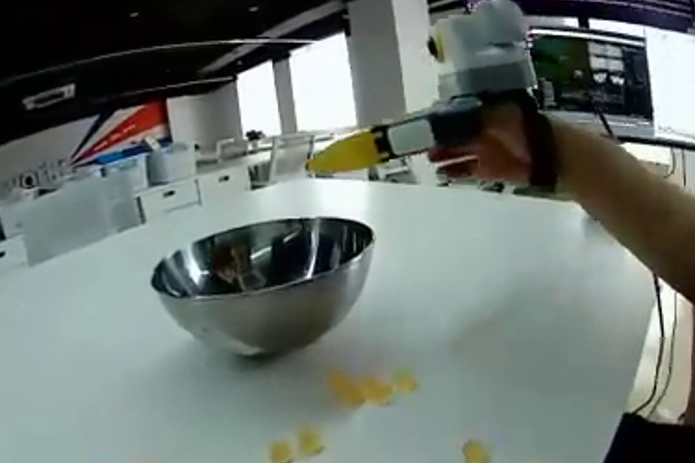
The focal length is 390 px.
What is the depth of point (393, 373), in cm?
30.5
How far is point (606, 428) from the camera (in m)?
0.20
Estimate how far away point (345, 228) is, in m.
0.39
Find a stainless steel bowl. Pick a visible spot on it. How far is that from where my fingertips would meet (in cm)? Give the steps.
Where the fingertips would meet: at (335, 436), depth: about 12.4 cm
Stainless steel bowl: at (238, 300), depth: about 25.7 cm
Ahead = object depth - fingertip depth = 25.7 - 12.4 = 13.3 cm
Right of the fingertips: about -6.8 cm
Down from the fingertips: about -4.0 cm
Straight-line distance = sqrt(ahead^2 + right^2 + down^2) = sqrt(13.3^2 + (-6.8)^2 + (-4.0)^2) = 15.5 cm
